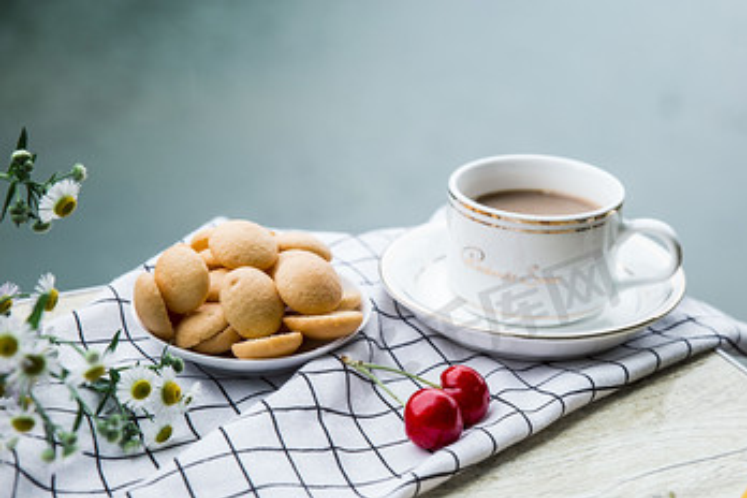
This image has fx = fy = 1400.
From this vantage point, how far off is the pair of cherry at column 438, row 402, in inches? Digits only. 23.5
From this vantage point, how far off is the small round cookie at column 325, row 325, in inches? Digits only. 25.2
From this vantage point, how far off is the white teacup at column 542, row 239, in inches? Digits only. 25.3
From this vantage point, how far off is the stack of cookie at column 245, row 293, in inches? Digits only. 24.6
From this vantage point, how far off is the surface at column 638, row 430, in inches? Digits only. 24.6
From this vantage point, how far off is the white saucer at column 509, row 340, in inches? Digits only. 25.7
